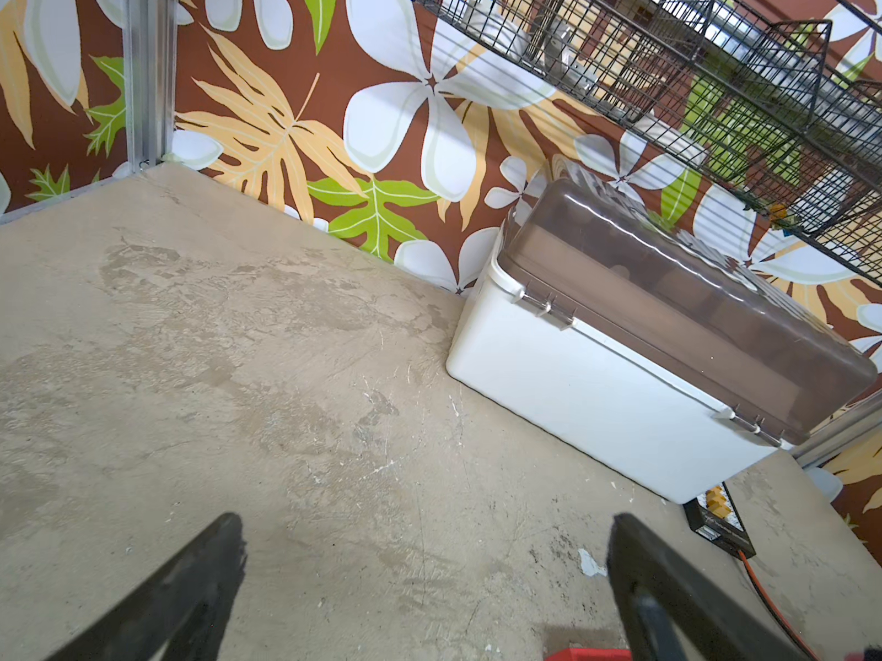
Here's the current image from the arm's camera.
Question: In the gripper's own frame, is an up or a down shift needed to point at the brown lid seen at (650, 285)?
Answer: down

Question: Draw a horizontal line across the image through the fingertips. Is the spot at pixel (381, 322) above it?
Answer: yes

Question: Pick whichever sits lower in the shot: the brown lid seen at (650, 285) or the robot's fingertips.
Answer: the robot's fingertips

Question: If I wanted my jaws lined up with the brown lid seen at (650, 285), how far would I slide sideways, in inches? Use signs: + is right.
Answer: 7.7

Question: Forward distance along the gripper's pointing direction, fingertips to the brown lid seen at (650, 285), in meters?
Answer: 0.232

